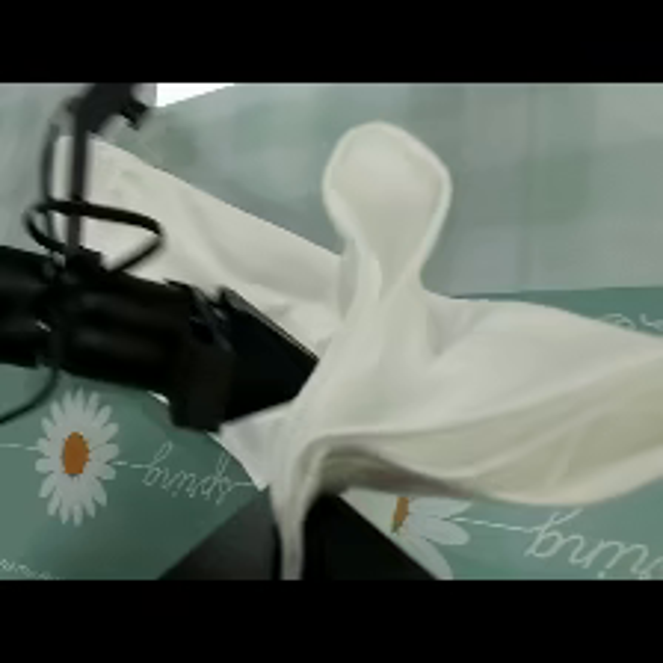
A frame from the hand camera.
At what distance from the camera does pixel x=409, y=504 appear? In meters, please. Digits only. 0.410
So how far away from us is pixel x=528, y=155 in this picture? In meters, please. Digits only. 0.396
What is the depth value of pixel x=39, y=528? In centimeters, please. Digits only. 61.5
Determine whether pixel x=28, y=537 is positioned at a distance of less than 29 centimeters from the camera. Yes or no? no
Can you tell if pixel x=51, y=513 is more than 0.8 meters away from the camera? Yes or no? no
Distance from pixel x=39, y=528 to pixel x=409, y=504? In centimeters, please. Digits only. 36.7
